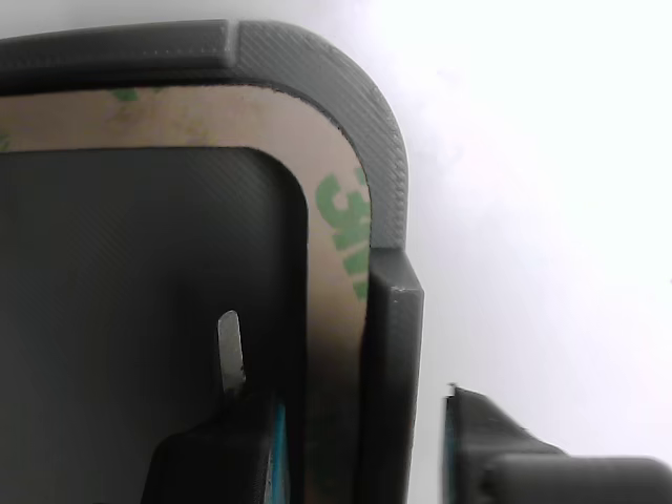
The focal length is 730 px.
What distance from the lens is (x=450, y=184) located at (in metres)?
0.189

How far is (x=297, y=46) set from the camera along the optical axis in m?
0.124

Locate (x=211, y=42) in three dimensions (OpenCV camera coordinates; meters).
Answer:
(-0.021, -0.034, 0.103)

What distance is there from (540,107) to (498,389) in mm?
84

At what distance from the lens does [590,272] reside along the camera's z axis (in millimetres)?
201

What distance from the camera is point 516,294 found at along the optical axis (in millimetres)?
201

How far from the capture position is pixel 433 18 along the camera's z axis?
0.173 metres

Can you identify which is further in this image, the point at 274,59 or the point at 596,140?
the point at 596,140

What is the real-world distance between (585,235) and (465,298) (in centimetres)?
3.9

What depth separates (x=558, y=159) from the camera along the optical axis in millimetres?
188

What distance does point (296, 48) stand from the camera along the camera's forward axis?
0.124 meters

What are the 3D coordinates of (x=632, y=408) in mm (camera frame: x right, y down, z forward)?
(94, 47, 219)

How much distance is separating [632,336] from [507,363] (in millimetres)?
42

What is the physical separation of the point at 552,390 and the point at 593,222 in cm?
5.4

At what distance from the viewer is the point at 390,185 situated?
13.4 cm

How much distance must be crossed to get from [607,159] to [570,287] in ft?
0.128

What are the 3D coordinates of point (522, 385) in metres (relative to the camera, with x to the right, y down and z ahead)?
(0.053, 0.035, 0.211)

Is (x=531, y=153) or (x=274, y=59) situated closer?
(x=274, y=59)

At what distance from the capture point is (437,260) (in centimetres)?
19.6

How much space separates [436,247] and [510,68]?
0.053m

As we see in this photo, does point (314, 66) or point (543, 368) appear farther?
point (543, 368)
